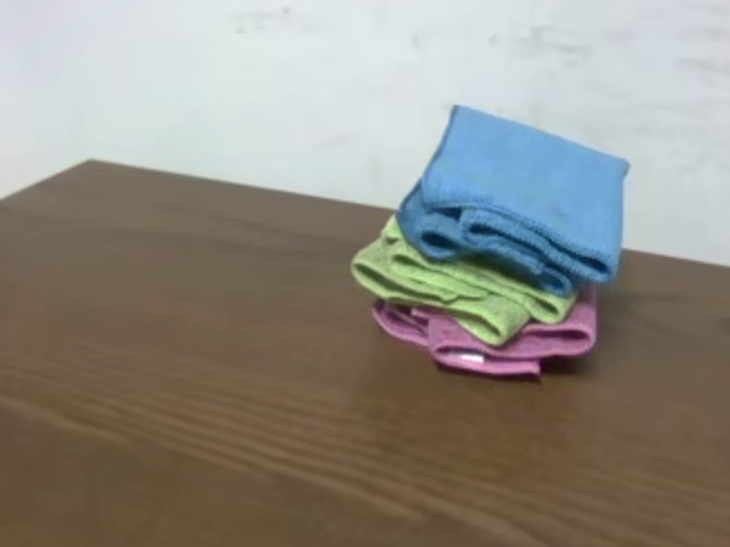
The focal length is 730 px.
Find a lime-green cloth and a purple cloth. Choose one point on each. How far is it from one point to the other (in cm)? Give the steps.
Lime-green cloth: at (456, 286), depth ≈ 41.4 cm
Purple cloth: at (523, 342), depth ≈ 42.5 cm
Difference in the image plane ≈ 5.0 cm
Depth difference = 42.5 - 41.4 = 1.1 cm
Distance = √(difference in the image plane² + depth difference²) = √(5.0² + 1.1²) = 5.1 cm
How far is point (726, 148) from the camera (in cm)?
57.9
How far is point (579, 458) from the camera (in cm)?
38.1
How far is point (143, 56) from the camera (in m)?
0.697
